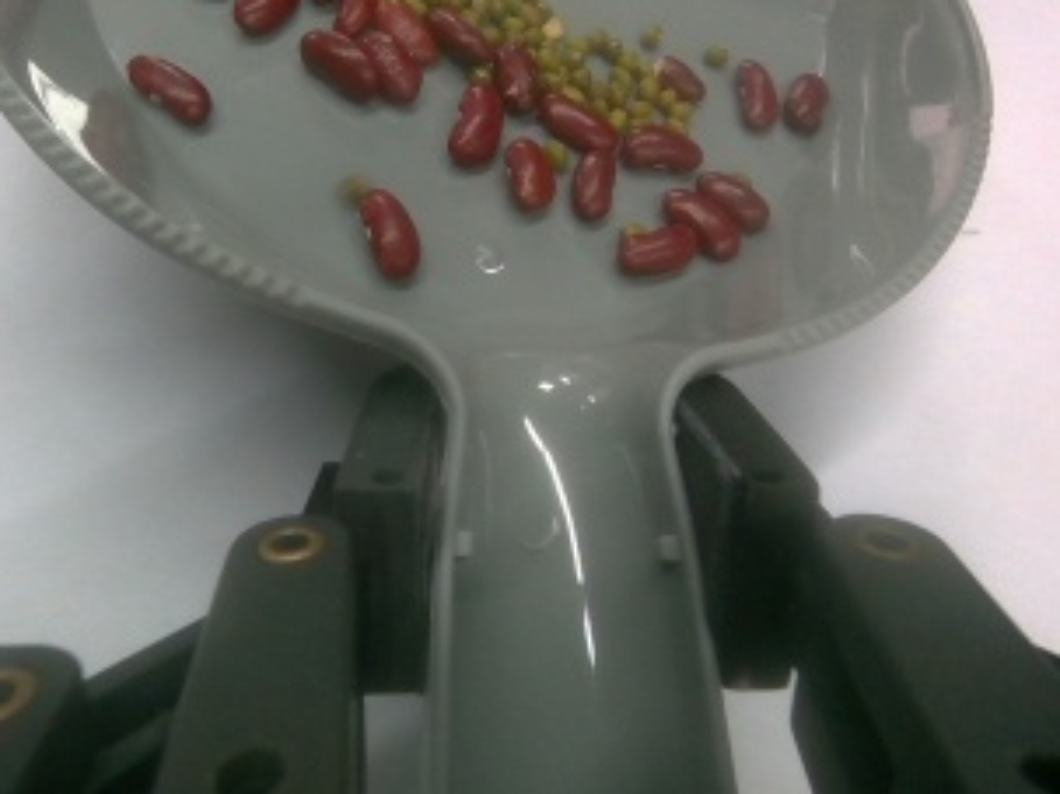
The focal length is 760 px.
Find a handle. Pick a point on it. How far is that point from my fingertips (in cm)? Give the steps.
Where the fingertips would meet: pixel (542, 417), depth ≈ 11.2 cm
Handle: pixel (571, 662), depth ≈ 7.4 cm
Forward = object depth − fingertip depth = 7.4 − 11.2 = -3.8 cm
Right of the fingertips ≈ -0.1 cm
Down from the fingertips ≈ 2.2 cm
Straight-line distance = √(forward² + right² + down²) = √((-3.8)² + (-0.1)² + 2.2²) = 4.4 cm
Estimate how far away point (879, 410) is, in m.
0.151
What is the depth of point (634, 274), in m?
0.139
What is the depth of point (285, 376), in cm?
13.3
